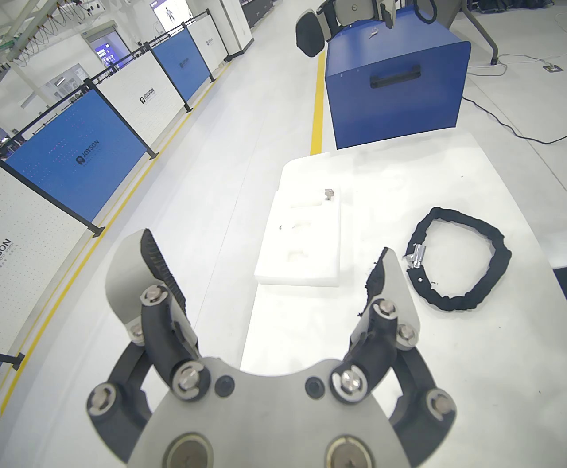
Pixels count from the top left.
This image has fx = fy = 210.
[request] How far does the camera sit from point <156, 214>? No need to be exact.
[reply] 86 inches
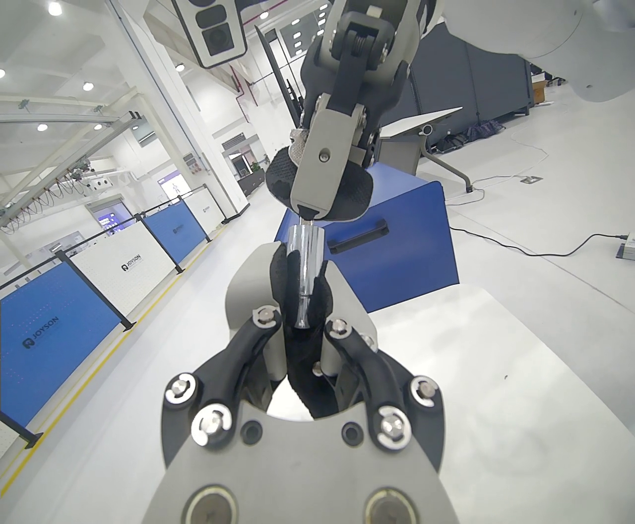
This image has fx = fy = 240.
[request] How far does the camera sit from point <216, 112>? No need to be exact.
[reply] 268 inches
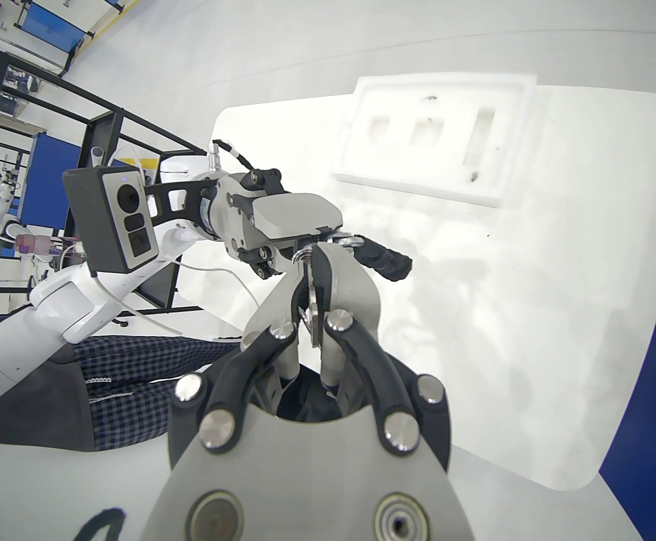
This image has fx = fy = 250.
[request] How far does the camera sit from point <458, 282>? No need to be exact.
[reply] 16 inches
